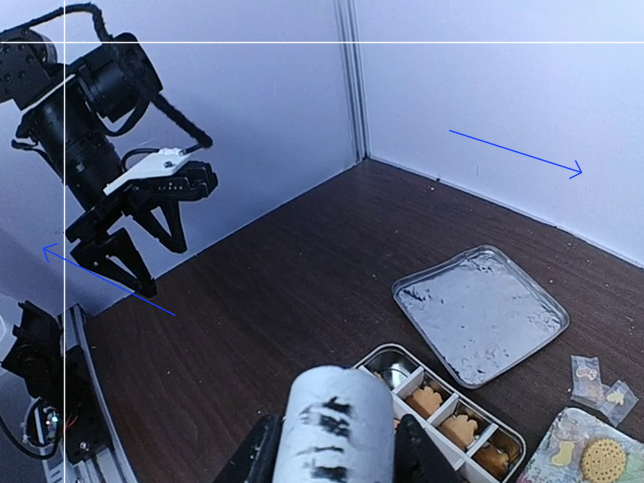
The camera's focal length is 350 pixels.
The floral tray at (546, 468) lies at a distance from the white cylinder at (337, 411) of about 33.4 cm.
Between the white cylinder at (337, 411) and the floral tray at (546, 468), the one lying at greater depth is the floral tray.
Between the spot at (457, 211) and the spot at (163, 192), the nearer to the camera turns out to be the spot at (163, 192).
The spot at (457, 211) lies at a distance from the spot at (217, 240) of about 45.9 cm.
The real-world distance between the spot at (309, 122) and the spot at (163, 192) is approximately 51.9 cm.
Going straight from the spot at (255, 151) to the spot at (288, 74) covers 16.7 cm.
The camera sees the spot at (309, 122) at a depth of 72.7 cm.
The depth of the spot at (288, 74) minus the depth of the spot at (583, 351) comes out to 30.7 cm.
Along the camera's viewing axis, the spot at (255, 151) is 66.6 cm out.
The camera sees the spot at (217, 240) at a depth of 67.9 cm.
